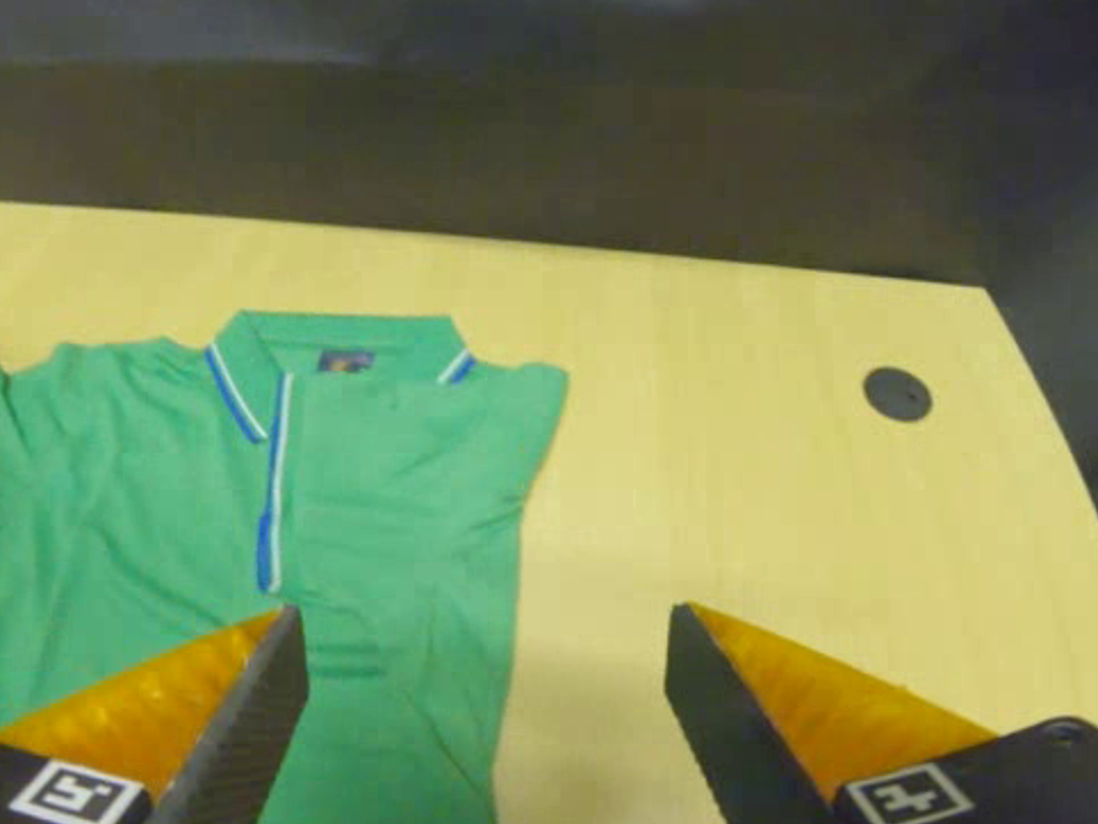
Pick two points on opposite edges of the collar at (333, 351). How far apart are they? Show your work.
Real size ≈ 16.0 cm
Edges: (216, 387), (443, 318)
Apparent size = sqrt((443 - 216)^2 + (387 - 318)^2) = 237 px
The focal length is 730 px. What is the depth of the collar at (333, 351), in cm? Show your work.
Depth = focal length * real size / apparent size = 730 * 16.0 / 237 = 49.3 cm
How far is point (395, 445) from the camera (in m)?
0.403
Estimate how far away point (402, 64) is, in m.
0.449
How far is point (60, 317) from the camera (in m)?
0.496
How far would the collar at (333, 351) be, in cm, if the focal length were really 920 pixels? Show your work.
Depth = focal length * real size / apparent size = 920 * 16.0 / 237 = 62.1 cm
